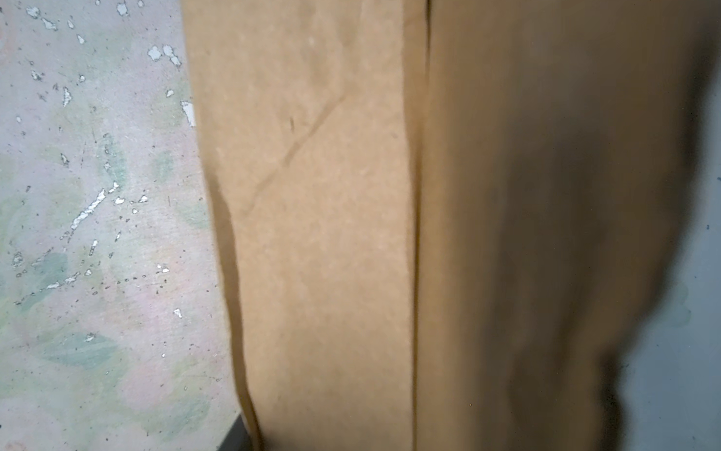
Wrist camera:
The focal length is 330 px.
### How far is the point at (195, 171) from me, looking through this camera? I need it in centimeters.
21.4 cm

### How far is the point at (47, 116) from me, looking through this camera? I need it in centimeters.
19.5 cm

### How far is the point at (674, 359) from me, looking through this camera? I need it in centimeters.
29.5 cm

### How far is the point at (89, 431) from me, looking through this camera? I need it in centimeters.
21.9 cm

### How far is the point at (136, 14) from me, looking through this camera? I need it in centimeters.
19.8 cm

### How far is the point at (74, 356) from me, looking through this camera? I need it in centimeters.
21.2 cm

